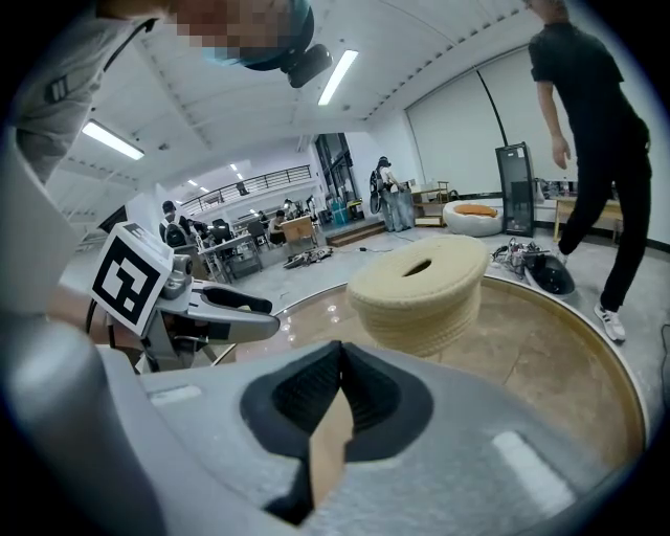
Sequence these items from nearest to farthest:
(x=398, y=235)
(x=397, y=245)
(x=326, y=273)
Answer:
1. (x=326, y=273)
2. (x=397, y=245)
3. (x=398, y=235)

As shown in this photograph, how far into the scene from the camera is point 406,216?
120.96 inches

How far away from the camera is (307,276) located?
80.55 inches

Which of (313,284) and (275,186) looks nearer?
(313,284)

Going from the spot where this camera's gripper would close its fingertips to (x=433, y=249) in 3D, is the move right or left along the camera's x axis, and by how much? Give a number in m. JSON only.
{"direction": "right", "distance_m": 0.159}

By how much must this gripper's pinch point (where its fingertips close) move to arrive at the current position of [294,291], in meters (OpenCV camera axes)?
(-0.480, 0.252, 1.612)

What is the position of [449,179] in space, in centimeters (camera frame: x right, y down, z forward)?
(222.1, -169.3, 256.3)

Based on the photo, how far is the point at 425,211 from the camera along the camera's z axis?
313.4 centimetres

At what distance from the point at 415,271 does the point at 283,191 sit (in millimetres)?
9568

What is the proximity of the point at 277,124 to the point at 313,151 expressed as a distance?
17.845ft

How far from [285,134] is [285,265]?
9.782ft

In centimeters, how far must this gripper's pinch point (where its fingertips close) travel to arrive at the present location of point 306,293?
153.0

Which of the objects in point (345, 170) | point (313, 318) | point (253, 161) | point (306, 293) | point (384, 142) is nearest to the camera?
point (313, 318)

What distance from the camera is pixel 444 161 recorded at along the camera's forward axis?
2.483 metres

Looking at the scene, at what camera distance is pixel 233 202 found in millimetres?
7557

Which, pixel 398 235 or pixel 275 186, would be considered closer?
pixel 398 235

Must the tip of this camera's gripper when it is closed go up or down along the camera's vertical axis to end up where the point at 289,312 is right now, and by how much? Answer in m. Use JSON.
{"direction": "down", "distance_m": 0.071}

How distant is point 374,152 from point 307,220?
278.9cm

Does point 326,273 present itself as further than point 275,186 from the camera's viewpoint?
No

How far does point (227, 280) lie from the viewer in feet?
9.908

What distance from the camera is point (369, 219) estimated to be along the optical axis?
15.016 feet

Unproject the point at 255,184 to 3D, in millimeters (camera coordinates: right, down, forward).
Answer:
(-4596, -4438, 7727)

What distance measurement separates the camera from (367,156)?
4093 mm

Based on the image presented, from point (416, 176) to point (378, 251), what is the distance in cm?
227.5

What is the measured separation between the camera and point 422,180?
3068 mm

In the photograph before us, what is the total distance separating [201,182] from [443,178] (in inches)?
424.99

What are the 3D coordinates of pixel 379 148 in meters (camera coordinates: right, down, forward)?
(1.086, -3.072, 3.575)
